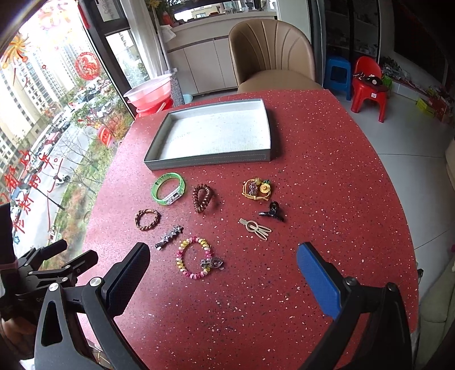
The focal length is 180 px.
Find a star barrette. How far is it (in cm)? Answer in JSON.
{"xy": [168, 238], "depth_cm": 30.1}
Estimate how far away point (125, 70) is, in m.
1.067
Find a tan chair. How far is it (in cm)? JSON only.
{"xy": [270, 54], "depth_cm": 83.7}
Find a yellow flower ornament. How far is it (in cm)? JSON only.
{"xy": [256, 189], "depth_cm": 31.4}
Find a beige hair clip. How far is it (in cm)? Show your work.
Location: (254, 228)
Endpoints: (239, 219), (268, 235)
Apparent span = √((268 - 239)² + (235 - 219)²) = 33 px
Real span ≈ 5.4 cm
Distance from the camera = focal length × real span / apparent span = 180 × 5.4 / 33 = 29.5 cm
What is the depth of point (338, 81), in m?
1.200
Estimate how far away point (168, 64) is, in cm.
124.1
